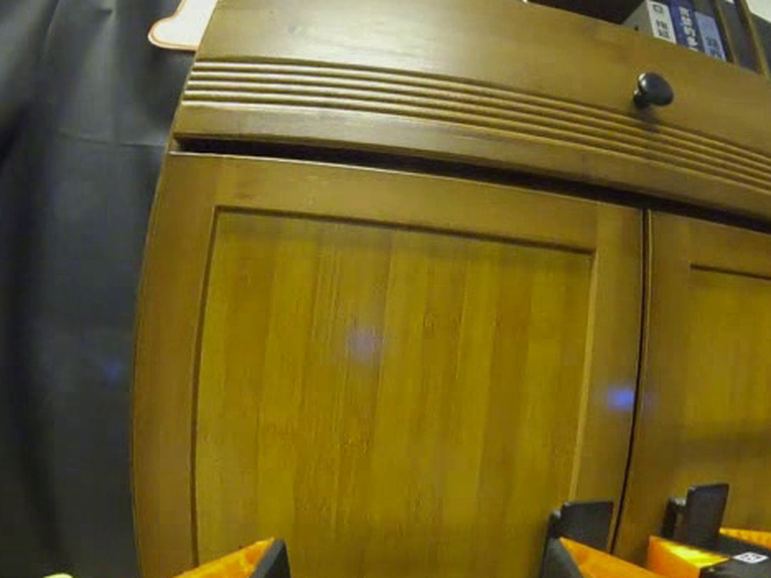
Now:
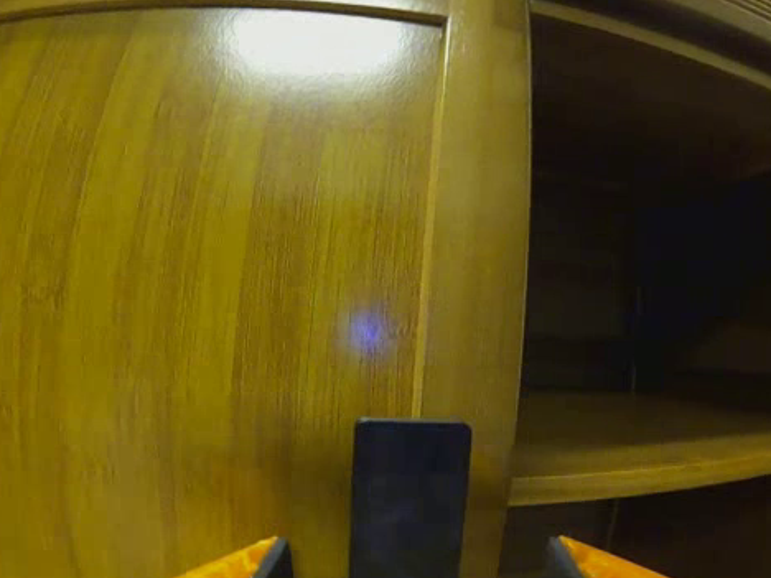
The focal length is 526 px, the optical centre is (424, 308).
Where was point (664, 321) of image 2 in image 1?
hidden
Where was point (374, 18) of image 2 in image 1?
[549, 250]
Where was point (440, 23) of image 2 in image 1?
[590, 254]
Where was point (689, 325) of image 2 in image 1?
hidden
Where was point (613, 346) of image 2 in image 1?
hidden
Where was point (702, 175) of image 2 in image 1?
hidden
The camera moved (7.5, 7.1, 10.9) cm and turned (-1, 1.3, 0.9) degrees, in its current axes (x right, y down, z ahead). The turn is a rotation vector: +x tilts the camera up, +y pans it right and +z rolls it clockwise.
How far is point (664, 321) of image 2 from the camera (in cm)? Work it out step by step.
Same point in image 1: hidden, so can't triangulate
Estimated depth ~ 45.4 cm
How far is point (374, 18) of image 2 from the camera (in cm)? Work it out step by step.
Same point in image 1: (549, 250)
Lens distortion: too large to triangulate
Estimated depth ~ 14.8 cm
